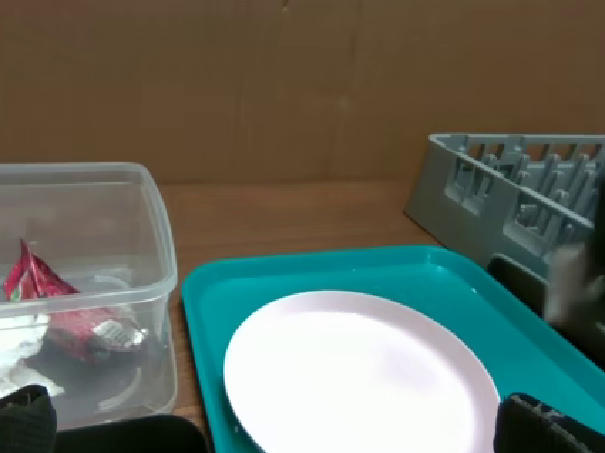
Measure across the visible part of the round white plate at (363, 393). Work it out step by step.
Physical size ~ 18.1 cm
Edge pixels: (228, 396), (497, 396)
Size in pixels = 497 - 228 = 269 px
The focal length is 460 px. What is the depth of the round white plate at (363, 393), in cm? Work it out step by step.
Distance from the camera = focal length * physical size / size in pixels = 460 * 18.1 / 269 = 31.0 cm
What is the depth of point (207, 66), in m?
0.55
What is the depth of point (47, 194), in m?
0.36
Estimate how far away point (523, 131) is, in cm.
75.2
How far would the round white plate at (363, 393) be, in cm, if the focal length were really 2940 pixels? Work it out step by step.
Distance from the camera = focal length * physical size / size in pixels = 2940 * 18.1 / 269 = 197.8 cm
